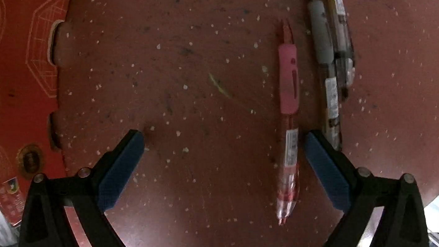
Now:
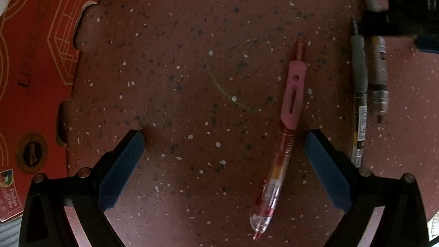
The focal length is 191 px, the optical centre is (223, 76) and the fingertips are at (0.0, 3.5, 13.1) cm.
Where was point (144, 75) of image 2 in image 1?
[119, 78]
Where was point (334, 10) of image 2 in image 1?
out of view
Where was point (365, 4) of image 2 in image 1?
out of view
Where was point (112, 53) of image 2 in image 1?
[84, 63]
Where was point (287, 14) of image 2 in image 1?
out of view
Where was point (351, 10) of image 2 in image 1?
out of view
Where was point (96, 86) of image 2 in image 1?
[74, 94]
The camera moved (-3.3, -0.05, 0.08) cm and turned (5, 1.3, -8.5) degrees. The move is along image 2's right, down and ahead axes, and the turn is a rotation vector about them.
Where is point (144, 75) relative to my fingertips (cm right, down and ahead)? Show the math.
In image 1: (119, 78)
Lens distortion: too large to triangulate
Depth by eye ≈ 11.3 cm
Right of the camera ≈ -5.0 cm
Down from the camera ≈ 0.0 cm
From the fingertips = (right, down, depth) - fingertips = (-5.0, 0.0, 11.3) - (0.0, 3.5, 13.1) = (-5.0, -3.5, -1.8) cm
If I closed now, would that point be between the fingertips? no
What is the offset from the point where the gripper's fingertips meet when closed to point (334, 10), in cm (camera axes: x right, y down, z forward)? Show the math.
In image 1: out of view, so can't triangulate
Depth by eye ≈ 11.6 cm
Right of the camera ≈ 8.0 cm
Down from the camera ≈ -4.8 cm
From the fingertips = (right, down, depth) - fingertips = (8.0, -4.8, 11.6) - (0.0, 3.5, 13.1) = (8.0, -8.3, -1.5) cm
If I closed now, would that point be between the fingertips? no
